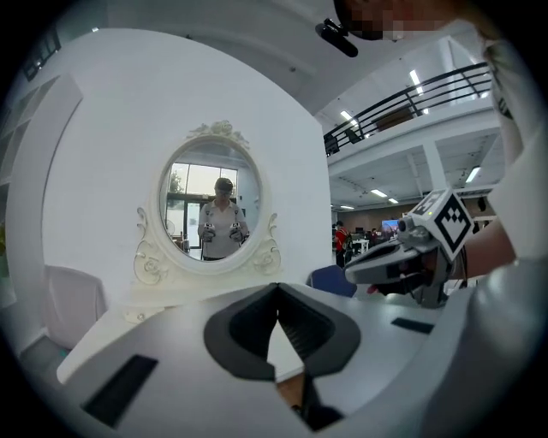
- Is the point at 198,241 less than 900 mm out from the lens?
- yep
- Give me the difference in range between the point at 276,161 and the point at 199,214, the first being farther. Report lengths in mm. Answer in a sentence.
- The range offset of the point at 276,161 beyond the point at 199,214 is 172 mm.
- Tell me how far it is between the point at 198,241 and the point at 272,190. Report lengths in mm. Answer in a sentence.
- A straight line from the point at 198,241 to the point at 272,190 would be 425 mm long.
